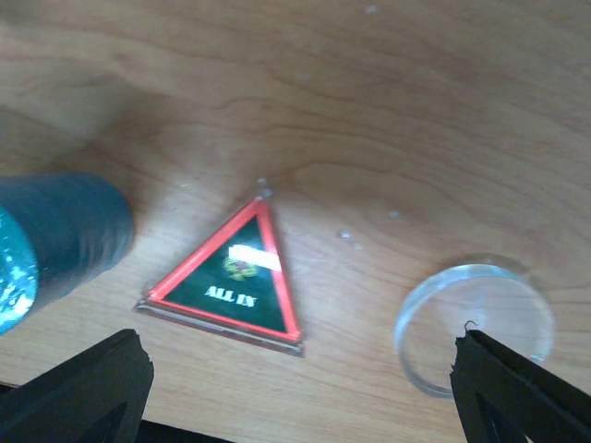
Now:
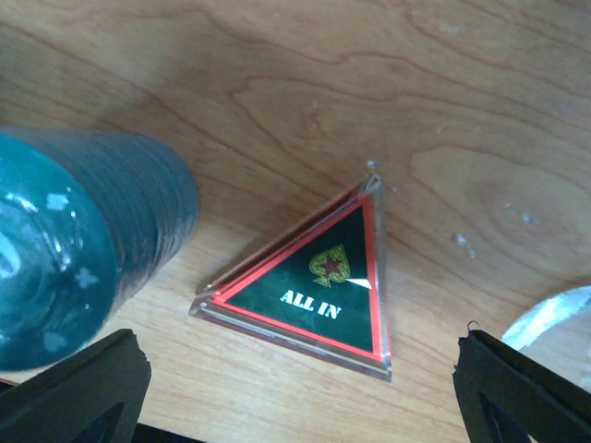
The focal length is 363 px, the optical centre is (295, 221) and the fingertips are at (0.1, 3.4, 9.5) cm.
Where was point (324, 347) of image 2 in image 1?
[246, 331]
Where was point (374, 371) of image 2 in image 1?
[292, 350]
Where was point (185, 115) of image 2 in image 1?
[114, 155]
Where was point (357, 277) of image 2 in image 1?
[265, 271]
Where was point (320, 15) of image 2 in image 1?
[204, 74]
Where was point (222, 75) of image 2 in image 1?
[139, 123]
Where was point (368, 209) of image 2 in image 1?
[263, 215]
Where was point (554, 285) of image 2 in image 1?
[428, 267]
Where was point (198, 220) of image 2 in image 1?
[133, 234]
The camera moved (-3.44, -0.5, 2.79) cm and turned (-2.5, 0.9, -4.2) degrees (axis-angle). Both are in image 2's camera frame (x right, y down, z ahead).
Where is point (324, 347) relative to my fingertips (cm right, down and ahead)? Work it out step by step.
Same point in image 1: (246, 331)
Lens distortion: small
Corrected for the turn = (246, 331) rotated by (2.5, -0.9, 4.2) degrees = (234, 310)
Disparity in x = 234 - 324 = -90 px
Pixels from centre = 234 - 295 = -61 px
Depth = (focal length * move right - pixels from centre * move ahead) / disparity = (363 * (-3.44) - (-61) * 2.79) / (-90) = (-1248.72 - (-170.19)) / (-90) = -1078.53 / (-90) = 12.0 cm
Right of the camera = (x - centre x) * depth / focal length = (324 - 295) * 12.0 / 363 = 1.0 cm
Down from the camera = (y - centre y) * depth / focal length = (347 - 221) * 12.0 / 363 = 4.2 cm
Offset = (right, down, depth) - fingertips = (1.0, 4.2, 12.0) - (0.1, 3.4, 9.5) = (0.9, 0.8, 2.5) cm
Would the fingertips close on that exact spot? no
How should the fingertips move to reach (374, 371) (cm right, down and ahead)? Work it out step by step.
Same point in image 1: (292, 350)
Lens distortion: small
Corrected for the turn = (292, 350) rotated by (2.5, -0.9, 4.2) degrees = (278, 332)
Disparity in x = 278 - 374 = -96 px
Pixels from centre = 278 - 295 = -17 px
Depth = (focal length * move right - pixels from centre * move ahead) / disparity = (363 * (-3.44) - (-17) * 2.79) / (-96) = (-1248.72 - (-47.43)) / (-96) = -1201.29 / (-96) = 12.5 cm
Right of the camera = (x - centre x) * depth / focal length = (374 - 295) * 12.5 / 363 = 2.7 cm
Down from the camera = (y - centre y) * depth / focal length = (371 - 221) * 12.5 / 363 = 5.2 cm
Offset = (right, down, depth) - fingertips = (2.7, 5.2, 12.5) - (0.1, 3.4, 9.5) = (2.6, 1.8, 3.0) cm
Would the fingertips close on that exact spot? no
